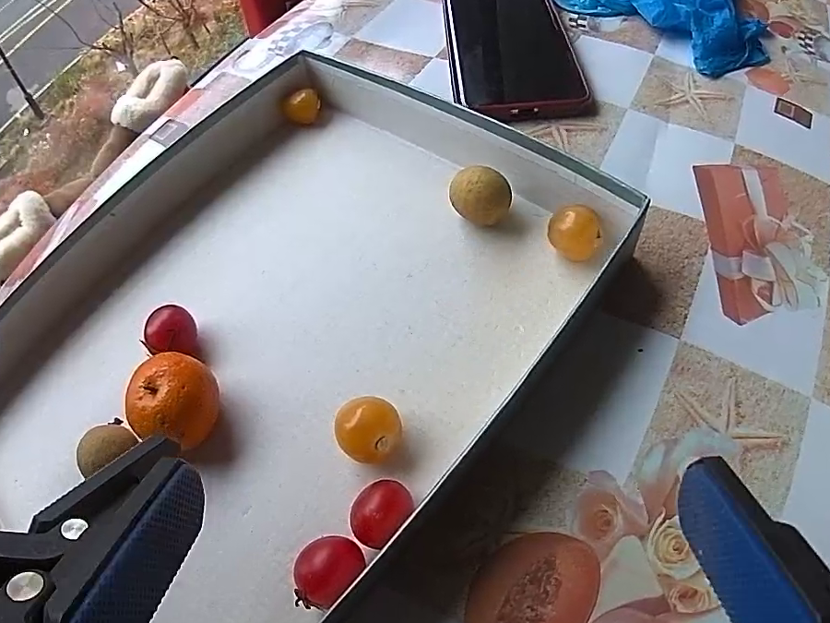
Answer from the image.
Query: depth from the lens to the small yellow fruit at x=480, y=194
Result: Somewhere near 9.3 in.
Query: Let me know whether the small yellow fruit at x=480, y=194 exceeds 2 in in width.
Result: No.
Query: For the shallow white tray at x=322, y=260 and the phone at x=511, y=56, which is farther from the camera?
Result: The phone lies farther out.
